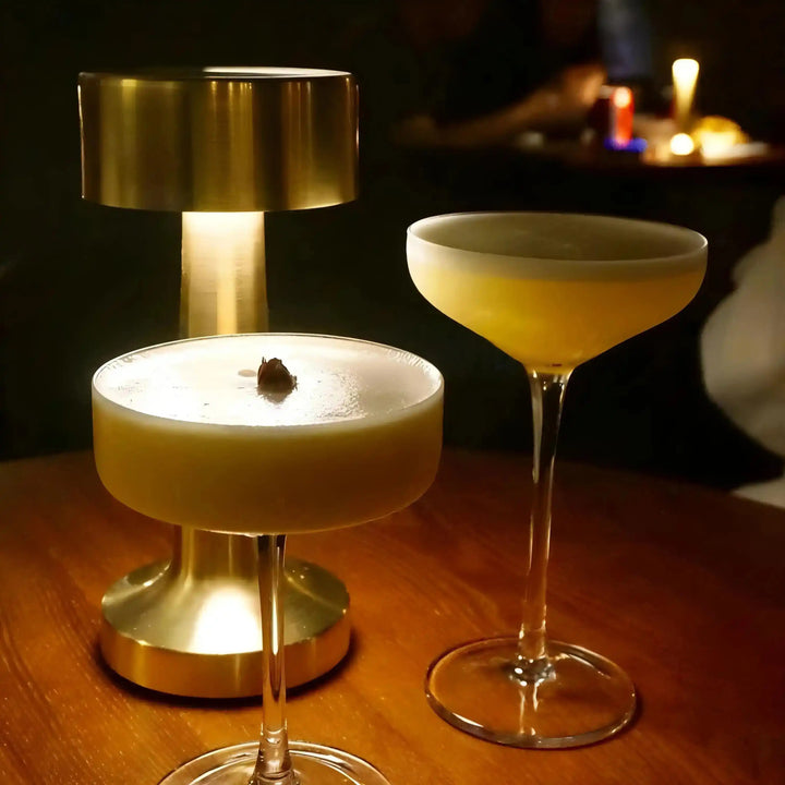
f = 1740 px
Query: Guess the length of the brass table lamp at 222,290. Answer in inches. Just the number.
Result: 8.0
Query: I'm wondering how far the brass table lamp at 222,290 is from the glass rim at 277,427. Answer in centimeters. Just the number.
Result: 13.1
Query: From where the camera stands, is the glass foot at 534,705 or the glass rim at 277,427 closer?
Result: glass rim
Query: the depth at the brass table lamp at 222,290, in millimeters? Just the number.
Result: 580
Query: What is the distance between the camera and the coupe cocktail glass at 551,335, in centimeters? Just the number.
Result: 55.8
